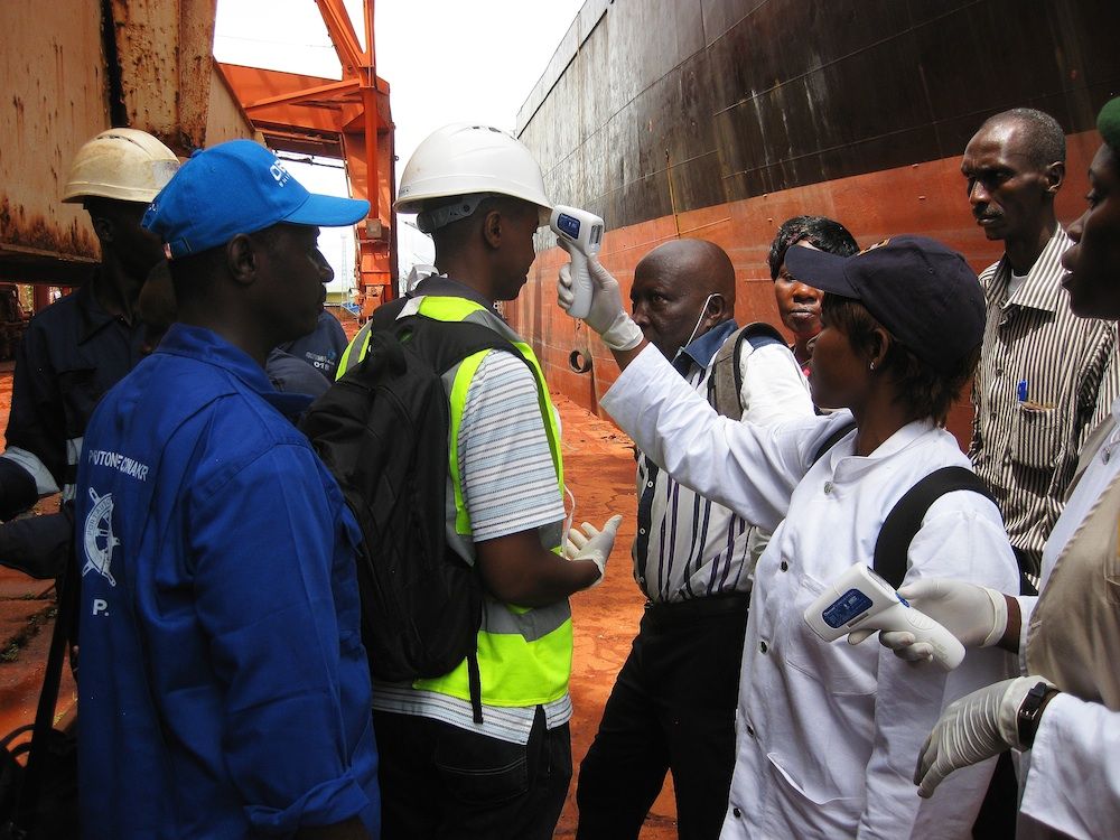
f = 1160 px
Estimate the true distance between the white latex glove at (950, 613) and the blue baseball cap at (238, 198).
A: 61cm
B: 38cm
C: 98cm
D: 157cm
Answer: C
closer one? the yellow hard hat at (120, 167) / the black backpack at (404, 494)
A: the black backpack
B: the yellow hard hat
Answer: A
Please report the distance between the lens and the white latex glove at (950, 613).
A: 139cm
B: 73cm
C: 265cm
D: 38cm
Answer: A
